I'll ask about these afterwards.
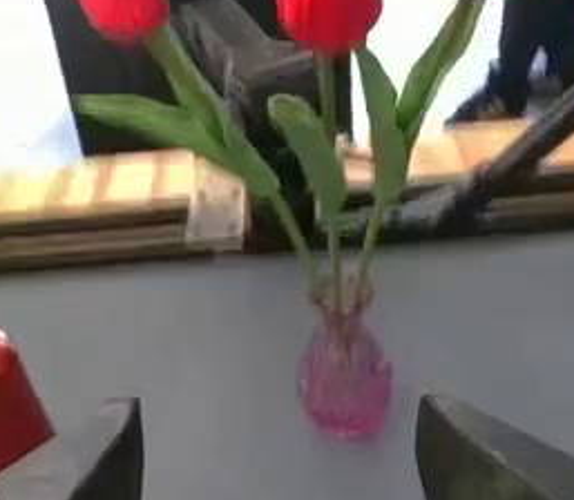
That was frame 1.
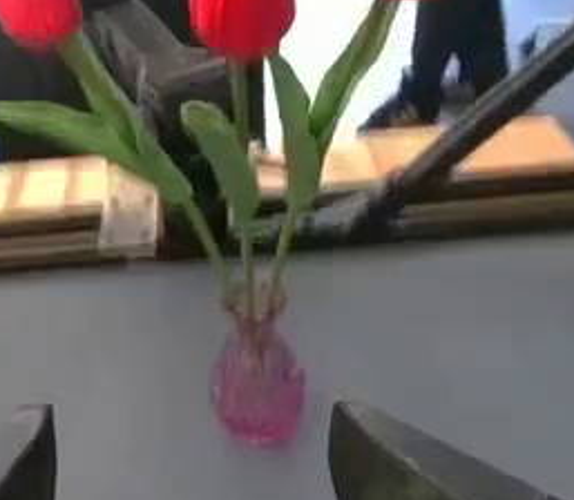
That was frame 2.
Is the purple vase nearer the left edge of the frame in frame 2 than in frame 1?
Yes

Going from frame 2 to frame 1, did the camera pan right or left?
Left

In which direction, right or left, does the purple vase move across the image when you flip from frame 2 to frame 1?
Right

